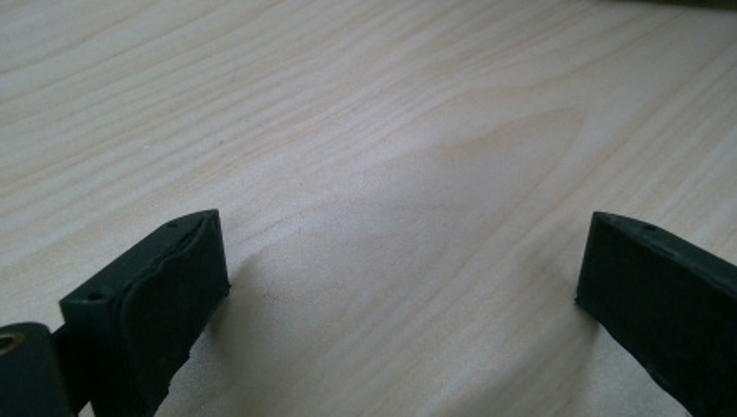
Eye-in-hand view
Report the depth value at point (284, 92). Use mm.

About 128 mm

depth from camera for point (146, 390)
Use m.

About 0.061 m

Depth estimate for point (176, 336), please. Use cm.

About 6.9 cm

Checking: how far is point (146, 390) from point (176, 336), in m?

About 0.010 m

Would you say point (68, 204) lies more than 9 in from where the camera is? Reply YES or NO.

NO

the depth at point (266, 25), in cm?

About 14.3 cm

